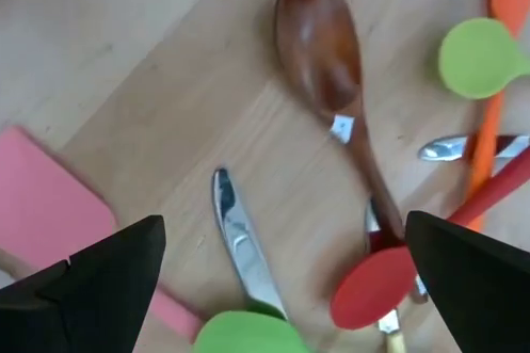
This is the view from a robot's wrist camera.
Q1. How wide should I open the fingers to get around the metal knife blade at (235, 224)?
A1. Roughly 1.6 cm.

